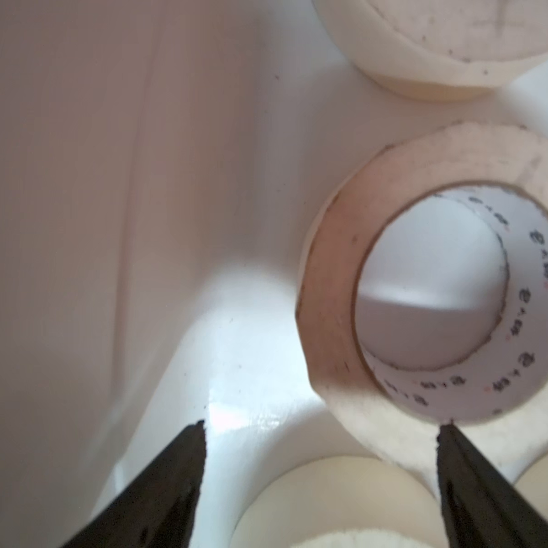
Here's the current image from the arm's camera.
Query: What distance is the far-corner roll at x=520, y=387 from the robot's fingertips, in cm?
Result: approximately 8.0 cm
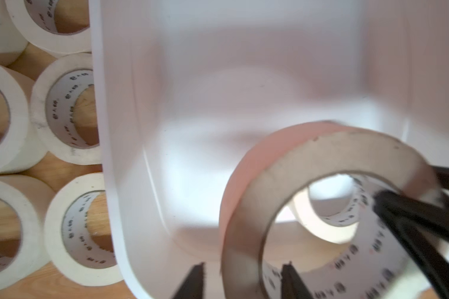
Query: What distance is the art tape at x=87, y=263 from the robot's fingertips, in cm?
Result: approximately 21.8 cm
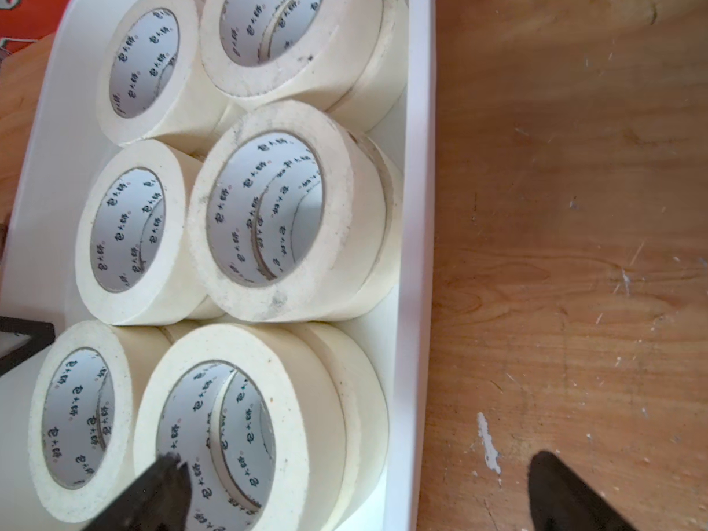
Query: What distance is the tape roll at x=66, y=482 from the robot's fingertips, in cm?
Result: approximately 26.8 cm
